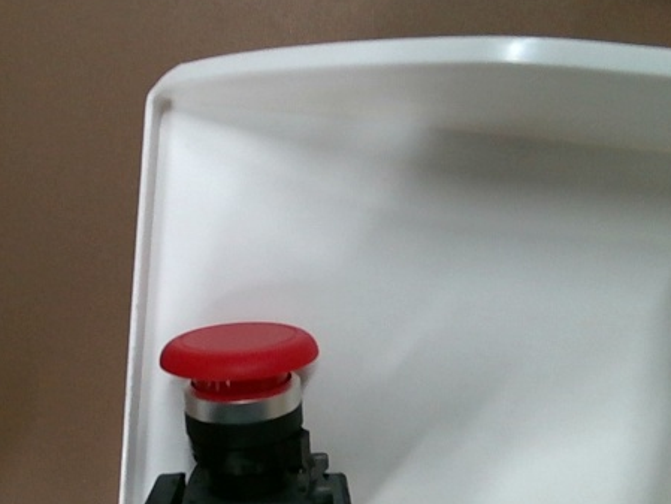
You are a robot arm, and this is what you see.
From the camera's point of view, is the button at <238, 392> more than 30 cm away?
Answer:
No
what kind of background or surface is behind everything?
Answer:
A plain brown surface.
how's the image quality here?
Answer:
It's a bit soft and grainy, with a bright glare spot on the top rim.
Is it more than 10 cm from the camera to the point at <336, 171>?
Answer:
Yes
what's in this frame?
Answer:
A red mushroom-head push button with a silver collar and black body sits in front of a white tray-like panel with a raised rim, against a brown background.
Say the depth of the point at <165, 377>. Use centimeters.
Answer:
16.4 cm
Tell me how far into the scene the point at <354, 479> sits, measured from the camera. Use centimeters.
Answer:
17.9 cm
